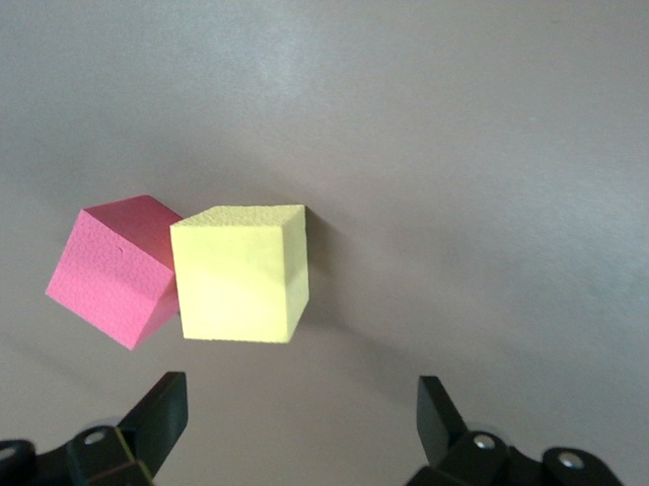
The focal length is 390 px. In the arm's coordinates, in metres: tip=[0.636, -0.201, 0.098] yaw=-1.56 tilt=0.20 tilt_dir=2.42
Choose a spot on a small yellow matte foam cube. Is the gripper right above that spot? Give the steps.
Small yellow matte foam cube: at (239, 255)
Spot straight below the gripper: (332, 304)
Offset right in the image ≈ -0.038 m
Offset up in the image ≈ 0.050 m
Image right, in the arm's axes = (cos(yaw), sin(yaw)) = (cos(-1.56), sin(-1.56)) = (0.011, -1.000)
Image up, in the arm's axes = (-sin(yaw), cos(yaw)) = (1.000, 0.011)
Move = offset right * image right + offset up * image up = -0.038 * (0.011, -1.000) + 0.050 * (1.000, 0.011) = (0.050, 0.039) m
Target = tip + move = (0.636, -0.201) + (0.050, 0.039) = (0.686, -0.162) m
Distance to move = sqrt(0.050^2 + 0.039^2) = 0.063 m
Lined up (within 0.02 m)? 0.063 >= 0.02, so no
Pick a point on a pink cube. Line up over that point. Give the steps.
Pink cube: at (114, 277)
Spot straight below the gripper: (332, 304)
Offset right in the image ≈ -0.112 m
Offset up in the image ≈ 0.036 m
Image right, in the arm's axes = (cos(yaw), sin(yaw)) = (cos(-1.56), sin(-1.56)) = (0.011, -1.000)
Image up, in the arm's axes = (-sin(yaw), cos(yaw)) = (1.000, 0.011)
Move = offset right * image right + offset up * image up = -0.112 * (0.011, -1.000) + 0.036 * (1.000, 0.011) = (0.035, 0.112) m
Target = tip + move = (0.636, -0.201) + (0.035, 0.112) = (0.671, -0.089) m
Distance to move = sqrt(0.035^2 + 0.112^2) = 0.117 m
Lined up before moving (within 0.02 m)? 0.117 >= 0.02, so no
